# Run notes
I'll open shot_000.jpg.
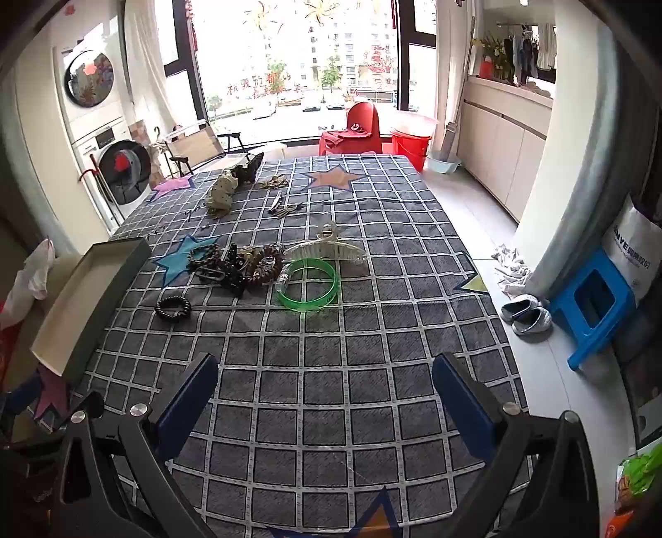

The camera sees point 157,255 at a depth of 390mm.
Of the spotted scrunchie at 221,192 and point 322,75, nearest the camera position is the spotted scrunchie at 221,192.
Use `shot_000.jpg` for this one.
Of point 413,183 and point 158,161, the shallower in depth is point 413,183.
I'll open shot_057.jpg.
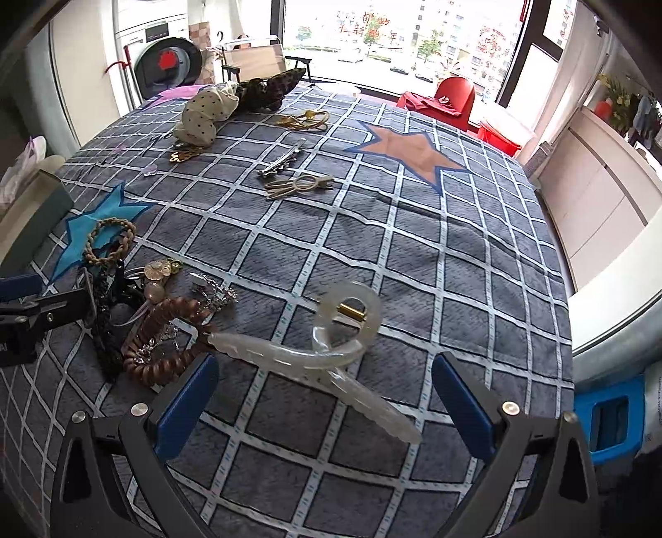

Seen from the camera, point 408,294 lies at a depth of 153mm.
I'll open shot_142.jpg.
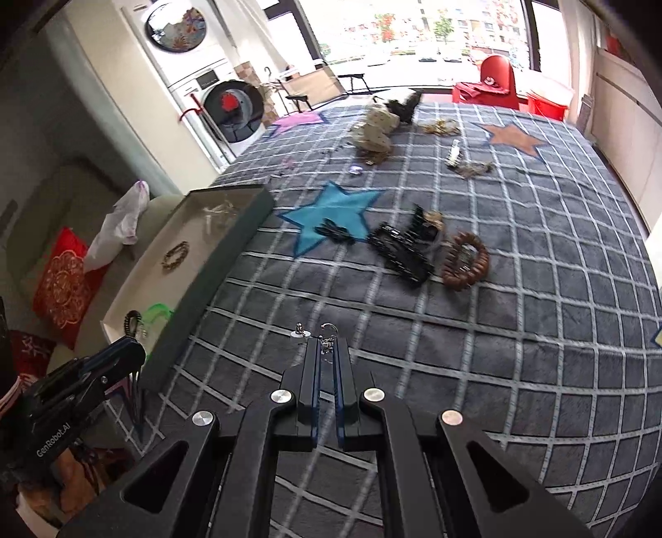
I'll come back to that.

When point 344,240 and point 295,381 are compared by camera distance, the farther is point 344,240.
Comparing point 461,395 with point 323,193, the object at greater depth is point 323,193.
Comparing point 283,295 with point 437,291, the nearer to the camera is point 437,291.
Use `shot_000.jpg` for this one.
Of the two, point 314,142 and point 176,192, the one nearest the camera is point 176,192.
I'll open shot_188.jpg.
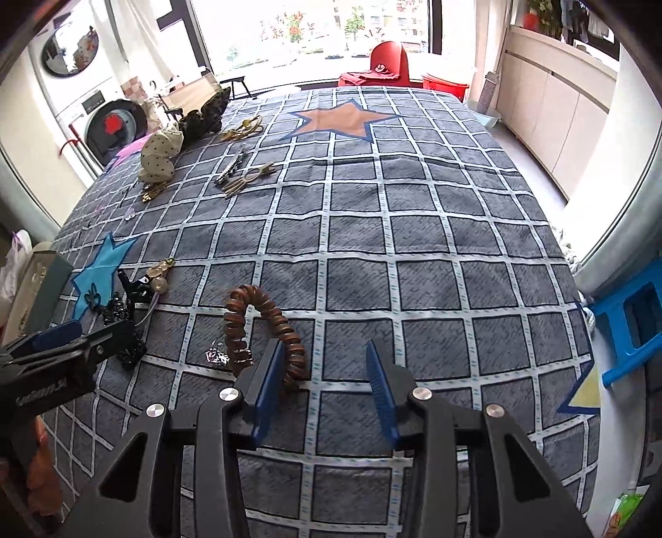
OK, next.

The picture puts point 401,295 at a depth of 142mm.
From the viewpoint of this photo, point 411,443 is 63mm away.
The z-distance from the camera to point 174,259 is 183mm.
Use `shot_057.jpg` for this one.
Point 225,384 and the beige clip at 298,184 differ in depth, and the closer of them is point 225,384.
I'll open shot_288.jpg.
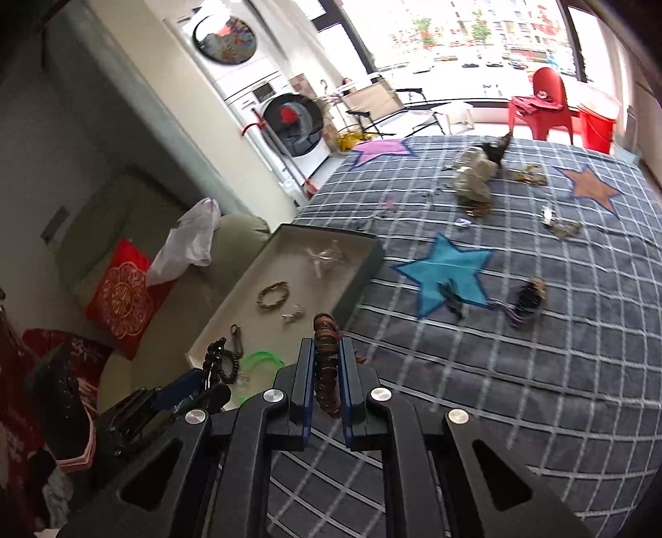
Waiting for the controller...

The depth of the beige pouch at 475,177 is 295mm.
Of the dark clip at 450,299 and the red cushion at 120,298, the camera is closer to the dark clip.
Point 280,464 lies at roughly 228mm from the camera.
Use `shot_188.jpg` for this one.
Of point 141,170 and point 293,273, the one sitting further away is point 141,170.
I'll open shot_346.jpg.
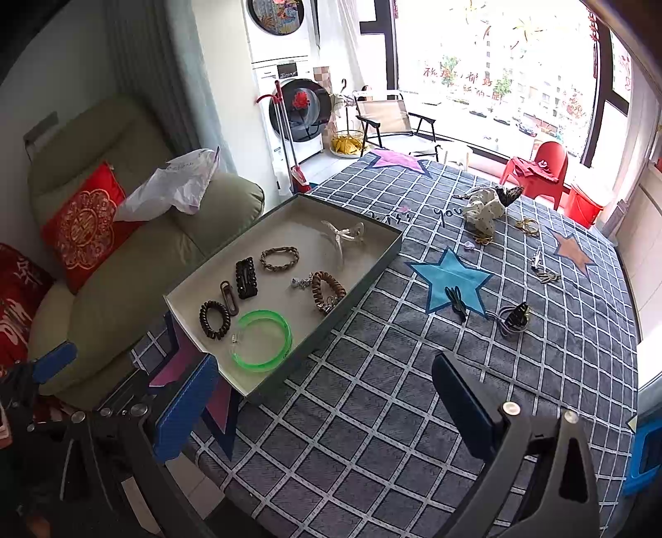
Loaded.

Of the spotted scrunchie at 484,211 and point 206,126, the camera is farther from point 206,126.
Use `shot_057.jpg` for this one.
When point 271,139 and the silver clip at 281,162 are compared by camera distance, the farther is point 271,139.
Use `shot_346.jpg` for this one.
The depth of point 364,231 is 386mm.
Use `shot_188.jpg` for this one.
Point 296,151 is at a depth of 239mm.
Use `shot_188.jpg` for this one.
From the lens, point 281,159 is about 234mm away.
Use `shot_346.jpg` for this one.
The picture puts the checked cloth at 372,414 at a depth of 226mm.
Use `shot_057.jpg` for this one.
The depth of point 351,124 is 274mm.
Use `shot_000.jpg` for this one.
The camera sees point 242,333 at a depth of 272mm.
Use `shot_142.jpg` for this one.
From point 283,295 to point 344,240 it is 84mm.
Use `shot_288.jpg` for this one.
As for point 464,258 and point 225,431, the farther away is point 464,258.
